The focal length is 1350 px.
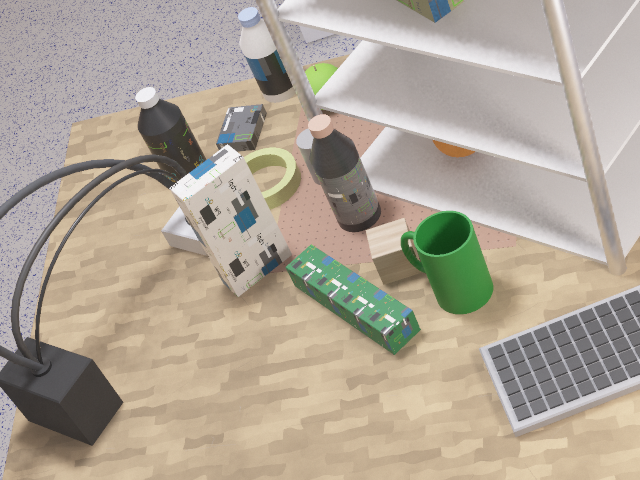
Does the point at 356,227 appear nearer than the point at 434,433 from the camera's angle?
No

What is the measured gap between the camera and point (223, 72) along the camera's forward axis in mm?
3183

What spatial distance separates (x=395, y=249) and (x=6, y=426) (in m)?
1.236

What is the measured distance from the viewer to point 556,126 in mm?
1600

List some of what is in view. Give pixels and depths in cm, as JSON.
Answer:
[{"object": "bottle", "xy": [167, 132], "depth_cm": 190.3}, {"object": "box", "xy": [231, 220], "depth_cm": 172.5}]

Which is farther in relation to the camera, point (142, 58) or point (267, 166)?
point (142, 58)

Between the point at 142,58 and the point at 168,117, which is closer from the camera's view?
the point at 168,117

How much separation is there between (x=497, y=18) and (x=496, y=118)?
0.152m

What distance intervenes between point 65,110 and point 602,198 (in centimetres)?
200.7

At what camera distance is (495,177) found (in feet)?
5.861

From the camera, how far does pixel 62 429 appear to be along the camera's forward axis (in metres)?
1.714

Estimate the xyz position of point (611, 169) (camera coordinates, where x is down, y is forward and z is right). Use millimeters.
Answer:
(-90, 1731, 373)

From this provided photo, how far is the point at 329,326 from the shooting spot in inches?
67.43

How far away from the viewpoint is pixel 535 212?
1723 mm

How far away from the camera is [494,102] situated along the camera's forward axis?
166.1 centimetres

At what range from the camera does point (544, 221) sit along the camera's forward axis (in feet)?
5.604

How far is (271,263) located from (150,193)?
0.940 ft

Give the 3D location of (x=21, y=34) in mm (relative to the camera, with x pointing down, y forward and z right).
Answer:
(-542, 3572, -788)
